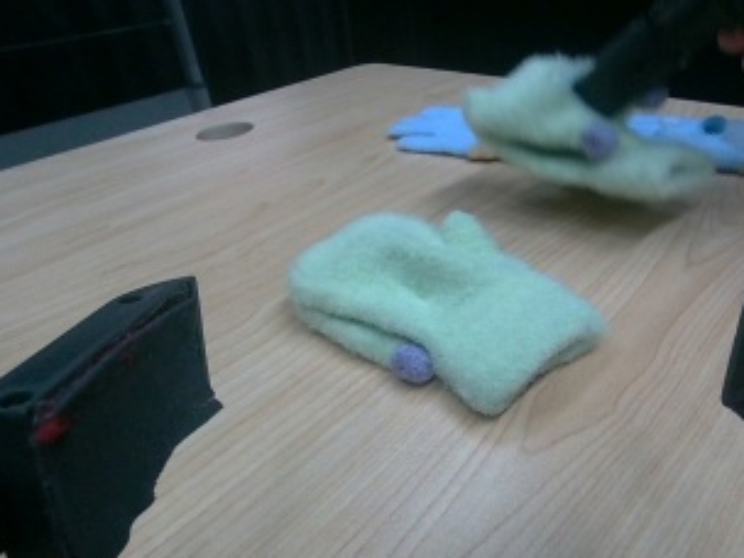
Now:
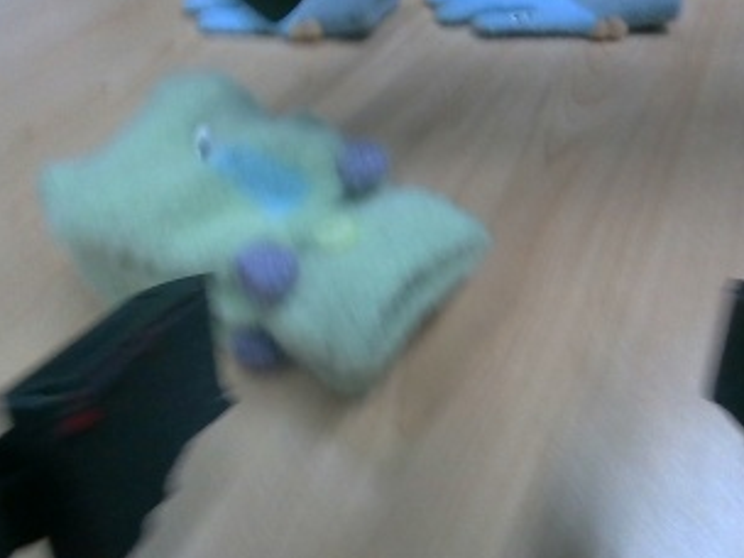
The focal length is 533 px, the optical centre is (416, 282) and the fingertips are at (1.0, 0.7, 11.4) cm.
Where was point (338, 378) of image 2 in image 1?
[480, 404]
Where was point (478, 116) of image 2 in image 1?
[625, 226]
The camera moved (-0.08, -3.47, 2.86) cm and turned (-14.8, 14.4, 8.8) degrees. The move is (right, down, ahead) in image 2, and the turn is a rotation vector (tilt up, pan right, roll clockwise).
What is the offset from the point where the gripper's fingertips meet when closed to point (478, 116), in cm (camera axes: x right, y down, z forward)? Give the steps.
Match in image 1: (625, 226)
Lens distortion: small
Without the rotation = (625, 226) rotated by (14.8, -14.4, -8.8) degrees = (469, 66)
Disparity in y = 66 − 116 = -50 px
Pixels from centre = 66 − 282 = -216 px
Depth = (focal length × move down − pixels from centre × move ahead) ÷ disparity = (533 × (-3.47) − (-216) × 2.86) ÷ (-50) = (-1849.51 − (-617.76)) ÷ (-50) = -1231.75 ÷ (-50) = 24.6 cm
Right of the camera = (x − centre x) × depth ÷ focal length = (478 − 416) × 24.6 ÷ 533 = 2.9 cm
Down from the camera = (y − centre y) × depth ÷ focal length = (116 − 282) × 24.6 ÷ 533 = -7.7 cm
From the fingertips = (right, down, depth) − fingertips = (2.9, -7.7, 24.6) − (1.0, 0.7, 11.4) = (1.9, -8.4, 13.2) cm
Is that point where the fingertips would close? no
